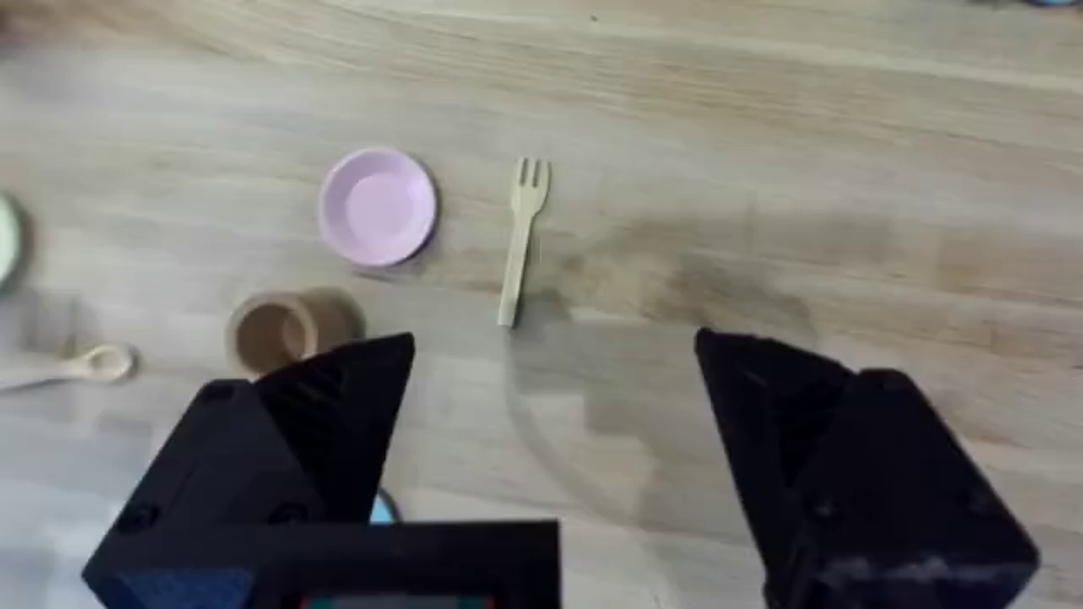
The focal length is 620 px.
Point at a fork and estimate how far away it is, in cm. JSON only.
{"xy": [522, 239], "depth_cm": 41.2}
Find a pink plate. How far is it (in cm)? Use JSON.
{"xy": [376, 208], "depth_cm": 41.5}
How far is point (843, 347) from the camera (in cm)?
39.4
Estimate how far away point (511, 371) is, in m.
0.413
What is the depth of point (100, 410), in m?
0.437
